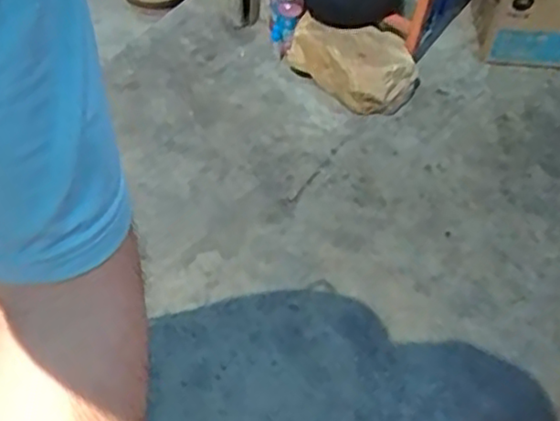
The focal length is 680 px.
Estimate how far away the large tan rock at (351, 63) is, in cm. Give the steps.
Opposite edges: (290, 45), (416, 86)
Actual span: about 34.0 cm
Span in pixels = sqrt((416 - 290)^2 + (86 - 45)^2) = 133 px
Depth = focal length * actual span / span in pixels = 680 * 34.0 / 133 = 173.8 cm
